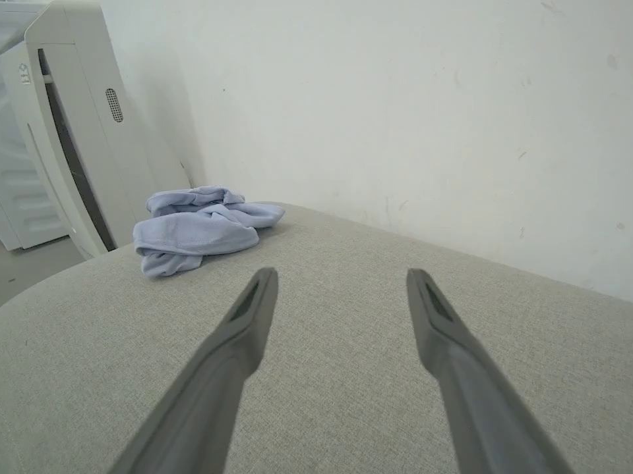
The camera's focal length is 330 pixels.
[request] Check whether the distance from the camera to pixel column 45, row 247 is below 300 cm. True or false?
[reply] True
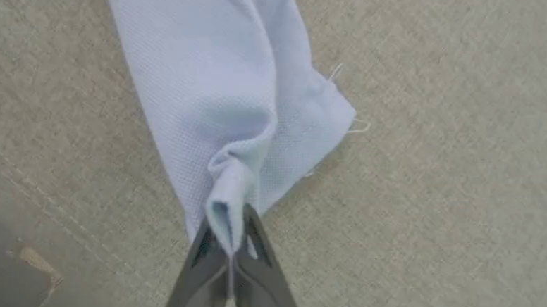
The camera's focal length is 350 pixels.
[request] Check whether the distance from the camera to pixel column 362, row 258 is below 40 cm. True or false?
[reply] True
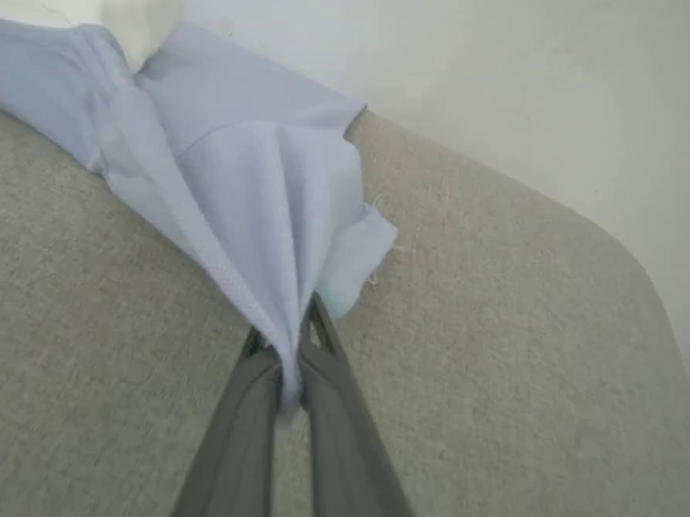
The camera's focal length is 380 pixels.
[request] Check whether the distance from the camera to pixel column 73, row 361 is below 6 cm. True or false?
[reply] False
